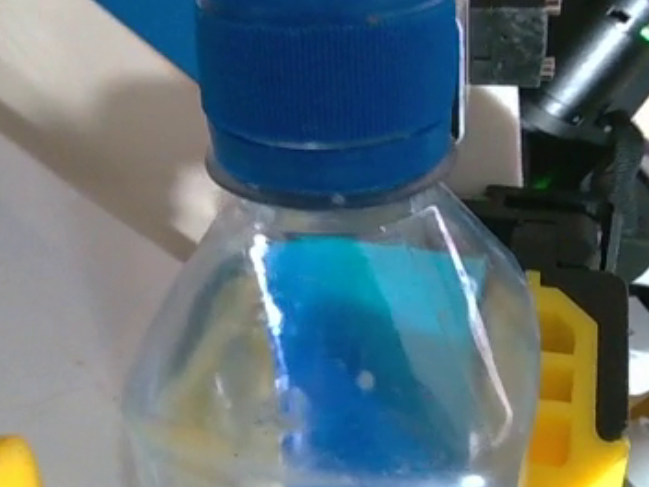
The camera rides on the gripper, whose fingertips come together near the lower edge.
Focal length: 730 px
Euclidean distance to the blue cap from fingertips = 2.1 inches
